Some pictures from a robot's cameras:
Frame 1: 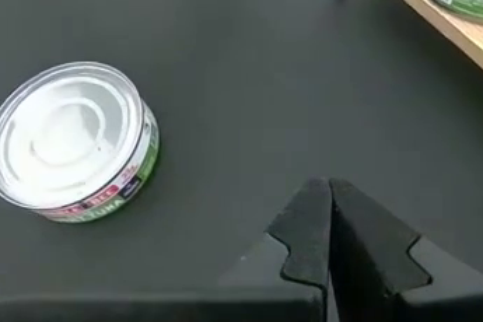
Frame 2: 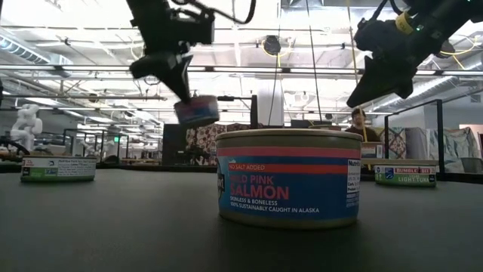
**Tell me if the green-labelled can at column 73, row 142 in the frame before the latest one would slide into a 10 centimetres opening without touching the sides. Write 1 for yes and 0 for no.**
1

